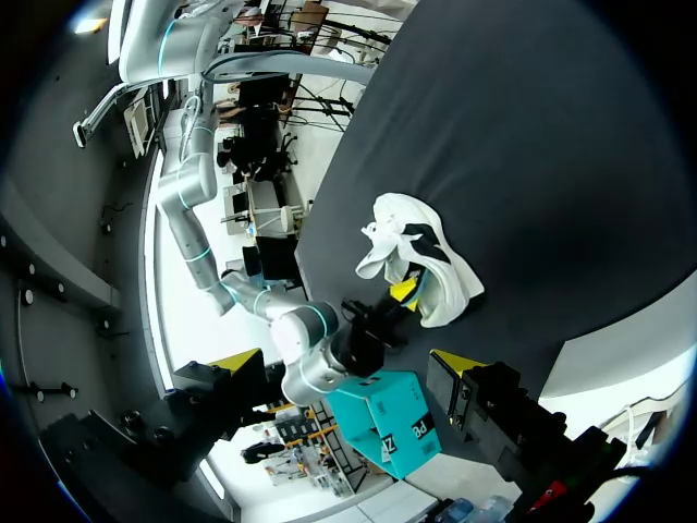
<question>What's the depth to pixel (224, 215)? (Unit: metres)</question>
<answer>Approx. 3.494 metres.</answer>
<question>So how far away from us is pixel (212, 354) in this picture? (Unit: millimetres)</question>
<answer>Approx. 2668 millimetres.</answer>
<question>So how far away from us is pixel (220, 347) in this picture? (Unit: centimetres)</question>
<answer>Approx. 275.3 centimetres.</answer>
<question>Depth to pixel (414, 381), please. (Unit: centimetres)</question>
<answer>Approx. 52.7 centimetres.</answer>
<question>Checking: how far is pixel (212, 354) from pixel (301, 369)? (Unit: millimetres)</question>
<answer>Approx. 3054 millimetres.</answer>
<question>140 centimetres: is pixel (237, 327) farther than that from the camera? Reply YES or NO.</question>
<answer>YES.</answer>
